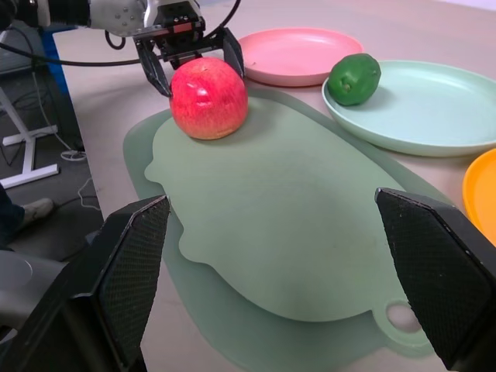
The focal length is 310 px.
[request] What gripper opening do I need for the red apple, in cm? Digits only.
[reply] 7.4
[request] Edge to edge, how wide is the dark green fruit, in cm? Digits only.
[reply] 5.9
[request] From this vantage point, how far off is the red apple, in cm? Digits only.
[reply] 28.1
